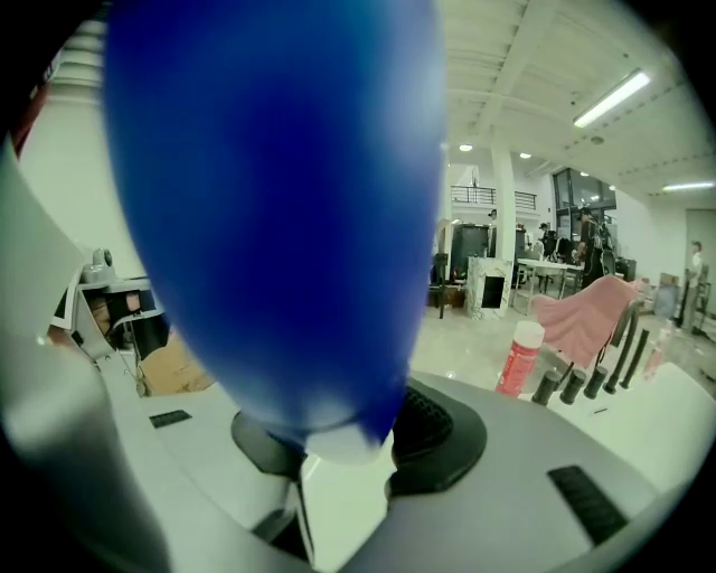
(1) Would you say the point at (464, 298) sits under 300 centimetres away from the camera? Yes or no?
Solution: yes
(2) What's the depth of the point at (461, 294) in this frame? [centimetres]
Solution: Approximately 241.6 centimetres.
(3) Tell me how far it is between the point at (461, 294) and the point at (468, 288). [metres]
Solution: Estimated: 0.197 metres.
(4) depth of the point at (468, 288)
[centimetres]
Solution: Somewhere near 225.2 centimetres.
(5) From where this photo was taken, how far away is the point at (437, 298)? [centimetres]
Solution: 254.3 centimetres.
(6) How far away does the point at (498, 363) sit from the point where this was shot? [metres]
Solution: Roughly 1.167 metres.
